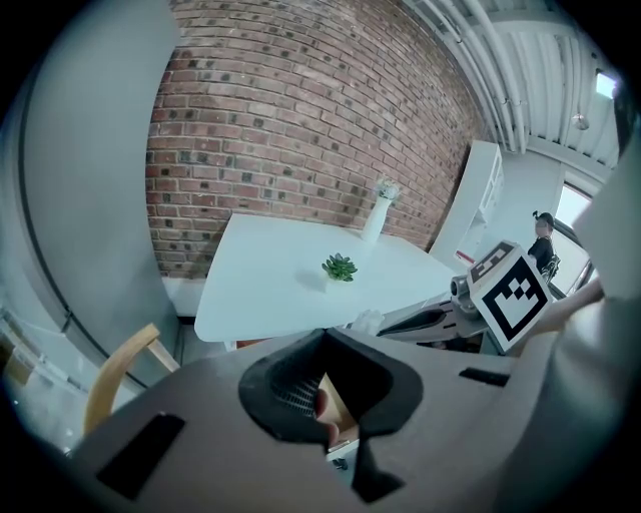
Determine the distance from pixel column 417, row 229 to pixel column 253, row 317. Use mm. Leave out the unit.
1460

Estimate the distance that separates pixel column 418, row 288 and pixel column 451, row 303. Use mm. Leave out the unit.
375

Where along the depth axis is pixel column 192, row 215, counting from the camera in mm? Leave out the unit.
561

